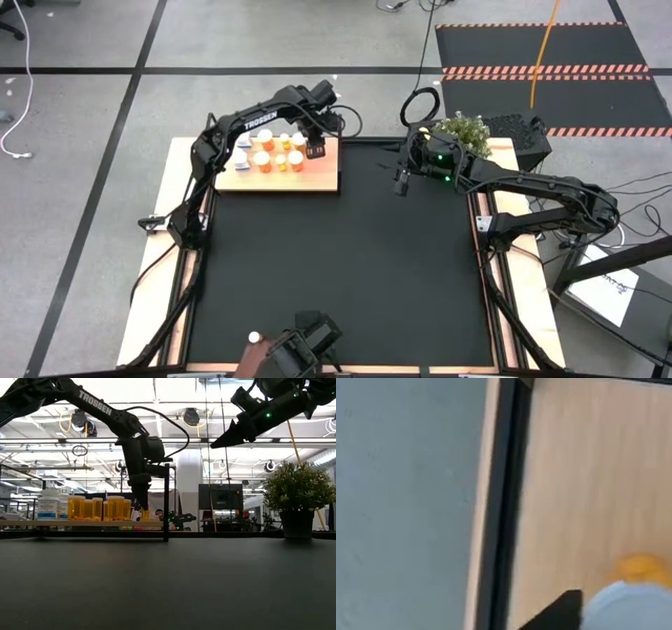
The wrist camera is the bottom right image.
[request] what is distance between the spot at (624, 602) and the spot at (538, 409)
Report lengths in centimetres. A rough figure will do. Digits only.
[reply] 8
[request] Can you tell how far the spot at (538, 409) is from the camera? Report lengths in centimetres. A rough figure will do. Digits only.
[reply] 14
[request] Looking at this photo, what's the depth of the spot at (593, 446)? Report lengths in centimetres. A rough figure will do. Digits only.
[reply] 13
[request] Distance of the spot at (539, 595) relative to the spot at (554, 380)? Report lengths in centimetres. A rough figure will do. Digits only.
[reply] 7
